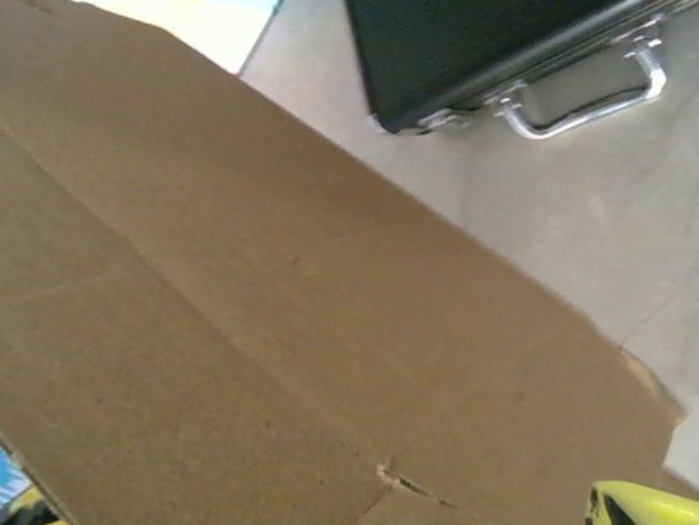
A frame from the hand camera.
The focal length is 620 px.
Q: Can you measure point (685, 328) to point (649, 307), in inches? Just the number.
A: 1.0
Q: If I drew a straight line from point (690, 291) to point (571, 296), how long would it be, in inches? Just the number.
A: 3.2
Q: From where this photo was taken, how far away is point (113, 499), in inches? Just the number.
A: 3.1
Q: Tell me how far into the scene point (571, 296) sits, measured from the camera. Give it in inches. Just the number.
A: 16.7
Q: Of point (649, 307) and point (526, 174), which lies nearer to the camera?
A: point (649, 307)
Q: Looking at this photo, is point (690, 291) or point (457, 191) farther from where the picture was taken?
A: point (457, 191)
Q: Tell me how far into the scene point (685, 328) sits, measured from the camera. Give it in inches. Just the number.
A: 14.4
